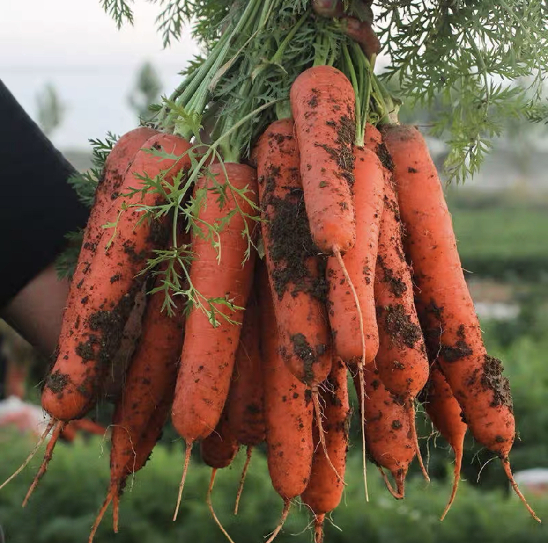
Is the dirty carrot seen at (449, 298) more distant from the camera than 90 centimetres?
no
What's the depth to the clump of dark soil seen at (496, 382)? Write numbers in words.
sixty centimetres
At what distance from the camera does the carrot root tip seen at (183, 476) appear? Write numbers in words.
fifty-eight centimetres
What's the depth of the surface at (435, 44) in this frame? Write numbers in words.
sixty-two centimetres
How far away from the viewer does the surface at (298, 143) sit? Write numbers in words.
fifty-nine centimetres
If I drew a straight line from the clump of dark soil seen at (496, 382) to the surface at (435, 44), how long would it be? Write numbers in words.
nineteen centimetres
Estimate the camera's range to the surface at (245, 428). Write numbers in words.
sixty-two centimetres
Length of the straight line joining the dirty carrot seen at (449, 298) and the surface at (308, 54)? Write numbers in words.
fifteen centimetres
